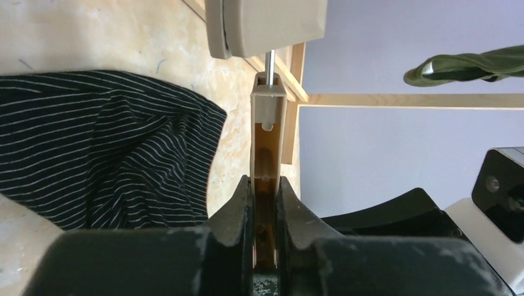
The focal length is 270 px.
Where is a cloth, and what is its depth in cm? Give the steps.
Position in the image: (459, 64)
Endpoints: (462, 54), (465, 81)
Size in the image = √((465 - 462)² + (81 - 54)²) = 27 px
Physical size ≈ 3.0 cm
Depth = focal length · physical size / size in the image = 270 · 3.0 / 27 = 30.0 cm
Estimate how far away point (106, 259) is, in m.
0.03
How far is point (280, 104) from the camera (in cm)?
10.3
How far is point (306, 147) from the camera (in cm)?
72.5
